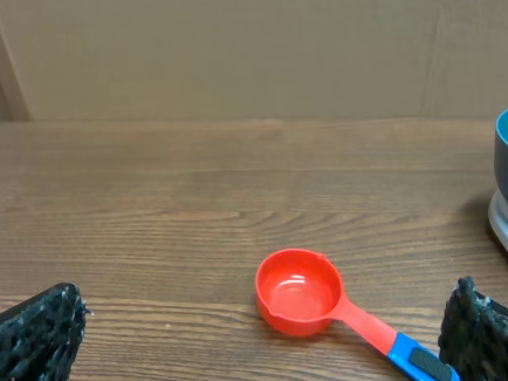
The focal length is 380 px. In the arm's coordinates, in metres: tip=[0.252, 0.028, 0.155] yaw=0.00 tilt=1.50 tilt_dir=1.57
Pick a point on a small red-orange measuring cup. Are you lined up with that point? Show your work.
Small red-orange measuring cup: pixel (303, 299)
Going straight down, the gripper lands: below the picture
Error right in the picture ~ 0.022 m
Error up in the picture ~ 0.136 m
Picture right, in the arm's axes = (cos(yaw), sin(yaw)) = (cos(0.00), sin(0.00)) = (1.000, 0.000)
Picture up, in the arm's axes = (-sin(yaw), cos(yaw)) = (0.000, 1.000)
Move = error right * picture right + error up * picture up = 0.022 * (1.000, 0.000) + 0.136 * (0.000, 1.000) = (0.022, 0.136) m
New position = tip + move = (0.252, 0.028) + (0.022, 0.136) = (0.274, 0.164) m
Distance to move = sqrt(0.022**2 + 0.136**2) = 0.138 m
Lined up (within 0.02 m)? 0.138 >= 0.02, so no
